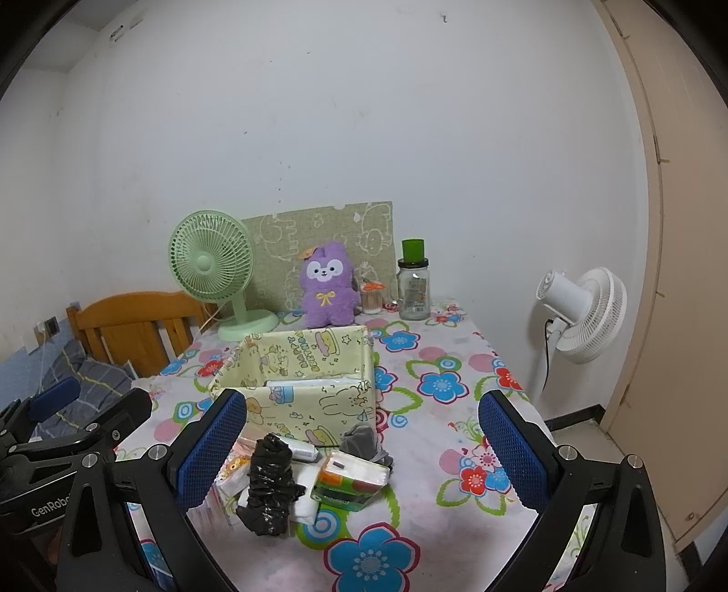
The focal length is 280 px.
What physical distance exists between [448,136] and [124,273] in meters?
1.20

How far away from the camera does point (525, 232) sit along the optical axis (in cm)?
72.5

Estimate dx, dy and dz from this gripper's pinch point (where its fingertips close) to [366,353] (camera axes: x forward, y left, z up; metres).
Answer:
(0.224, -0.005, -0.016)

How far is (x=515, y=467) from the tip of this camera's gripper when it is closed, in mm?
77

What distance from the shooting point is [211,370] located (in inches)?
20.66

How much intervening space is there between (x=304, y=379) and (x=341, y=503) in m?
0.25

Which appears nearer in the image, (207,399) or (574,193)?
(207,399)

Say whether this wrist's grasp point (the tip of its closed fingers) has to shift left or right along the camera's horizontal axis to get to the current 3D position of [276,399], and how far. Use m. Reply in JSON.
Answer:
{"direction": "left", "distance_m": 0.096}

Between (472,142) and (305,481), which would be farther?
(472,142)

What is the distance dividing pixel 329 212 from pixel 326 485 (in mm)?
667

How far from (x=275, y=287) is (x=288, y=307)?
7.3 cm

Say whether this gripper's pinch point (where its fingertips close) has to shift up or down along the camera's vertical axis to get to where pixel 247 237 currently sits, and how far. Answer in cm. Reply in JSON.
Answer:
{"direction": "up", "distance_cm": 19.8}

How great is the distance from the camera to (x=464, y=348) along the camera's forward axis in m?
0.52

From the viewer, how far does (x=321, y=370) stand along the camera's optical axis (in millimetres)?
445

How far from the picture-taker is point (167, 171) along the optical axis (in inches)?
25.83

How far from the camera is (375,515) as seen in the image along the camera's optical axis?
22.9 centimetres

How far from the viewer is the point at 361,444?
269 mm

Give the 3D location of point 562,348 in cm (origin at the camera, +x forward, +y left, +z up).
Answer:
(65.0, -57.5, -10.5)

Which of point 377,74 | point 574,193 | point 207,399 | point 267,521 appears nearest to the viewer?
point 267,521

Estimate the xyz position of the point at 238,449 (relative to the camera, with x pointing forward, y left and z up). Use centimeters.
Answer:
(27.5, 14.4, -16.0)

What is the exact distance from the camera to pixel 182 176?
667 mm

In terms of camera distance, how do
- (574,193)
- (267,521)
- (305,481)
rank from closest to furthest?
1. (267,521)
2. (305,481)
3. (574,193)

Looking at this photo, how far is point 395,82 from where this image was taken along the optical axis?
1.901 ft

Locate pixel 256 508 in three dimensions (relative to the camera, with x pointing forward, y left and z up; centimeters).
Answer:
(20.1, 9.8, -18.3)

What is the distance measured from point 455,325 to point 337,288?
29.3 centimetres

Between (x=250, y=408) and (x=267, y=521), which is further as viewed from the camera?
(x=250, y=408)

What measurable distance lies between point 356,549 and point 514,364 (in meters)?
0.89
